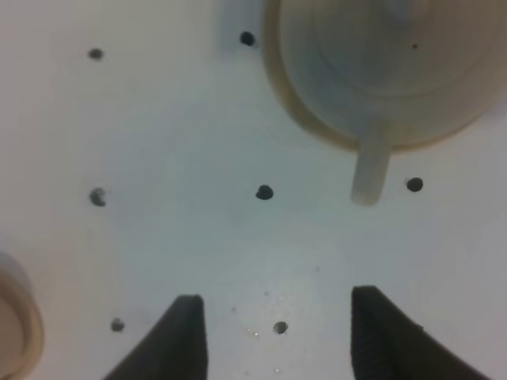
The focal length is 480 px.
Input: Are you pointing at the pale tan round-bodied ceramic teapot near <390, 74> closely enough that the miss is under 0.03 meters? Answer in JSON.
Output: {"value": false}
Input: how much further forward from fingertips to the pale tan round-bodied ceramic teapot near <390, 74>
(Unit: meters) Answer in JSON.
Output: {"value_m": 0.055}
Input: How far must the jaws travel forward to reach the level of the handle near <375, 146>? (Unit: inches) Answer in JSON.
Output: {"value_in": 2.2}
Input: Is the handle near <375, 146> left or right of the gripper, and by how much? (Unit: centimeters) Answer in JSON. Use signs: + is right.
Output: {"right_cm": 4.0}
